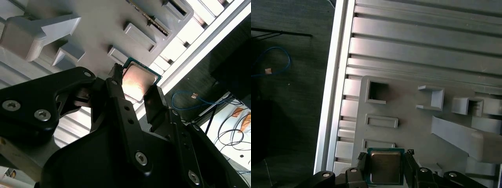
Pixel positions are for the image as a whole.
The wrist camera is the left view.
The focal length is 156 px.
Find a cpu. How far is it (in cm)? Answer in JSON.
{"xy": [137, 80], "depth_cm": 15.1}
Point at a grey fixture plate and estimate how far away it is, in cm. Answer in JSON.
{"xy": [98, 28], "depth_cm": 25.5}
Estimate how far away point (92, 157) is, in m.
0.06
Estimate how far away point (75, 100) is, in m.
0.11
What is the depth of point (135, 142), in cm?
7.1
